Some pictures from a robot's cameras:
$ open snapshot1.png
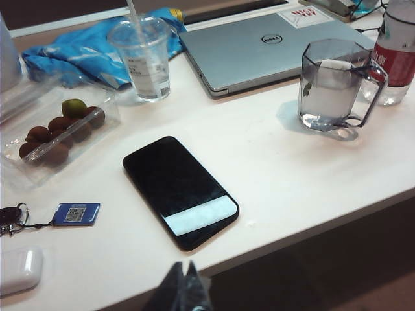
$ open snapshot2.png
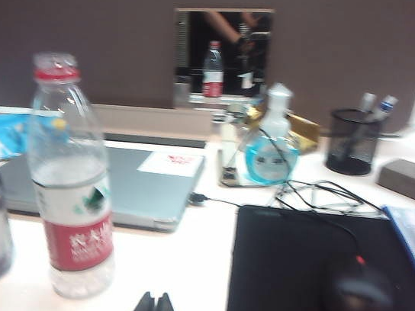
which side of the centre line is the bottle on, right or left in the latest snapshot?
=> Left
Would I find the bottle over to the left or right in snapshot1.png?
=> Right
